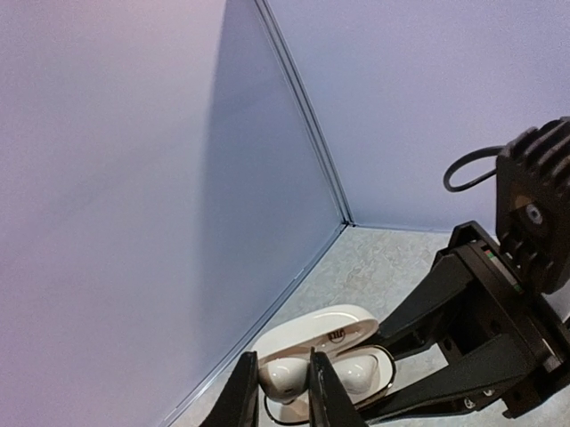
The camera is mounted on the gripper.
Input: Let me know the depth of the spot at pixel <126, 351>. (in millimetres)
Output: I'd say 519 mm.
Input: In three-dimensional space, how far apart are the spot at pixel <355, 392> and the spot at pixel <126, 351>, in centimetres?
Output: Just about 59.0 cm.
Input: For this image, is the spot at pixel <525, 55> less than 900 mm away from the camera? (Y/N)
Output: Y
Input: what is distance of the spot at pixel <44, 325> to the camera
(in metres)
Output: I'd estimate 0.406 m.
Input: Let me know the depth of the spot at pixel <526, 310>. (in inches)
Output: Close to 3.8 in.
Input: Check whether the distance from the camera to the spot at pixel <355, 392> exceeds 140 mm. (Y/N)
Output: N
